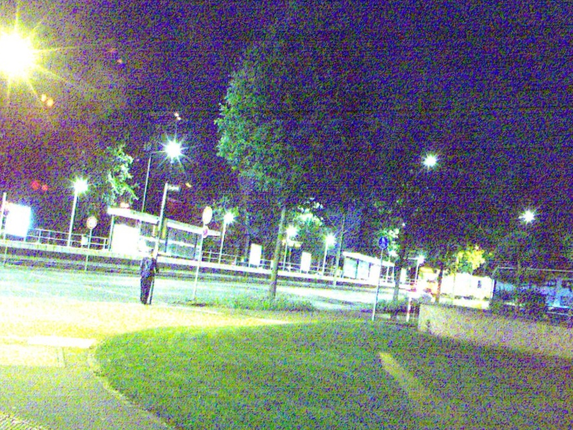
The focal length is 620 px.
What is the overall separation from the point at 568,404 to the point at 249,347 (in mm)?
3864

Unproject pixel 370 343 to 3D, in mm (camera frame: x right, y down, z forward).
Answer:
(1033, 1526, 7668)

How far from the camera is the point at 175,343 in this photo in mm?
8903

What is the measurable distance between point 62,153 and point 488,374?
173 ft

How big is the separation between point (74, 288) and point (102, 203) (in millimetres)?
39094

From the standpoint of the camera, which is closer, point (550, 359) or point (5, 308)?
point (550, 359)

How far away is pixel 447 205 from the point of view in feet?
114

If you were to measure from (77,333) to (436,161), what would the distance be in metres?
30.3

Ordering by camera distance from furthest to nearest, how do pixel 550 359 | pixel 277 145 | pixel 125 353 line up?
pixel 277 145, pixel 125 353, pixel 550 359

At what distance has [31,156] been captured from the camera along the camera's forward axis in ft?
205

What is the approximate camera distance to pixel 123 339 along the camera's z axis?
9604mm

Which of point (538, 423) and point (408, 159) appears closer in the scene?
point (538, 423)

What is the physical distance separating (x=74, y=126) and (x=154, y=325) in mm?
46013

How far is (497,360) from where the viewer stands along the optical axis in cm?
679

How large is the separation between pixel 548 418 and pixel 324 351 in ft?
8.95

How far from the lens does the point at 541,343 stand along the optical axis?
7.67m

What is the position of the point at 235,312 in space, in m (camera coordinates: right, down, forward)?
(-1.66, 3.02, 20.00)

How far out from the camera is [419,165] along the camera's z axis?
36.1 meters

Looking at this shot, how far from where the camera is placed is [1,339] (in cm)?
883

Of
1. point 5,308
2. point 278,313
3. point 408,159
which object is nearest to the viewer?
point 5,308

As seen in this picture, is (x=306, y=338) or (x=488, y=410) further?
(x=306, y=338)

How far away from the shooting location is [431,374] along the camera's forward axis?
640 cm

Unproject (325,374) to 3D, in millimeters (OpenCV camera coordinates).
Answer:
(403, 1618, 6473)
